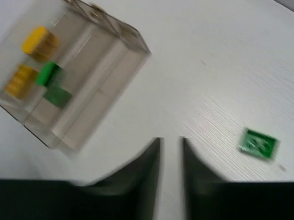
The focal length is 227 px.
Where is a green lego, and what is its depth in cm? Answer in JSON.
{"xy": [257, 143], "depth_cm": 32.6}
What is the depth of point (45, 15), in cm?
49.0
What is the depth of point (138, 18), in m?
0.441
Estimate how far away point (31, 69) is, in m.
0.436
